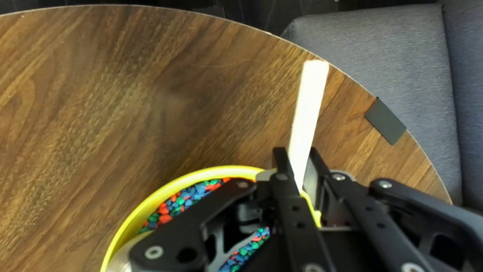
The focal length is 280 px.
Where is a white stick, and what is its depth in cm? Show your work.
Pixel: (316, 67)
Opposite edges: (292, 122), (315, 127)
Apparent span = √((315 − 292)² + (127 − 122)²) = 24 px
Real span ≈ 1.2 cm
Distance from the camera = focal length × real span / apparent span = 280 × 1.2 / 24 = 14.0 cm
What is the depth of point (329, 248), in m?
0.087
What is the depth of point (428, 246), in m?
0.102
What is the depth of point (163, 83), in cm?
24.7
